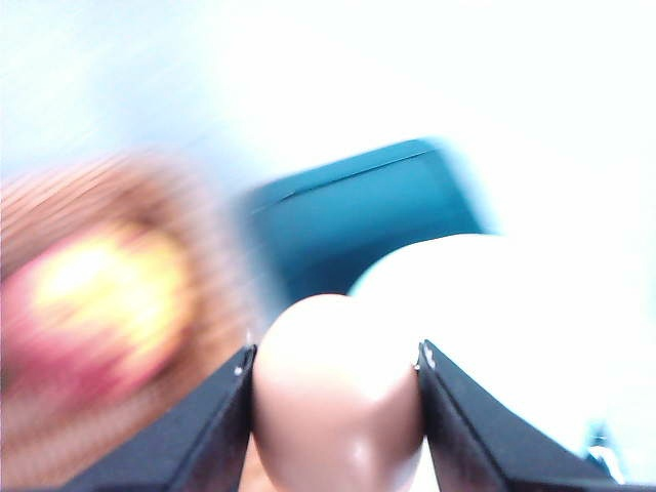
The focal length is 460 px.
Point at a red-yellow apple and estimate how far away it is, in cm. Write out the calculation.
Location: (98, 310)
Edge pixels: (82, 231), (112, 398)
Size in pixels = √((112 - 82)² + (398 - 231)²) = 170 px
Real size ≈ 7.7 cm
Distance from the camera = focal length × real size / size in pixels = 460 × 7.7 / 170 = 20.8 cm
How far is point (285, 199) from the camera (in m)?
0.313
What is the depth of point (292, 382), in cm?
10.5
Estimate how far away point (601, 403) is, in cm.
31.5
